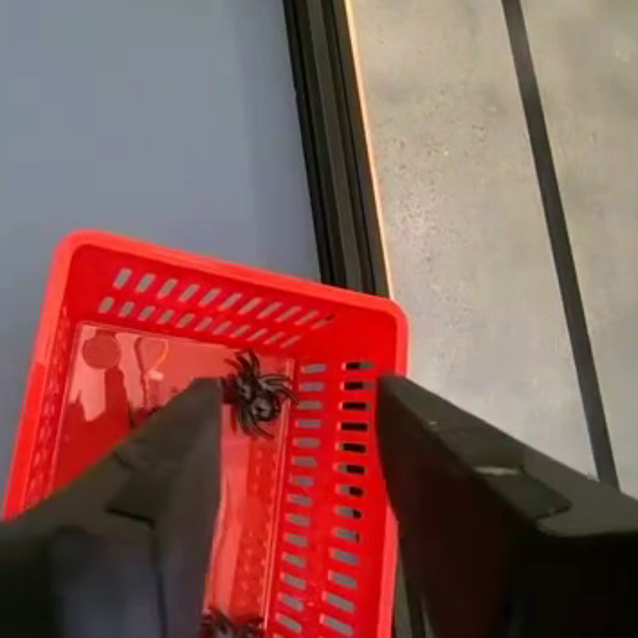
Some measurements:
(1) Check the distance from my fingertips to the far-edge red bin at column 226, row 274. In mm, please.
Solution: 71 mm
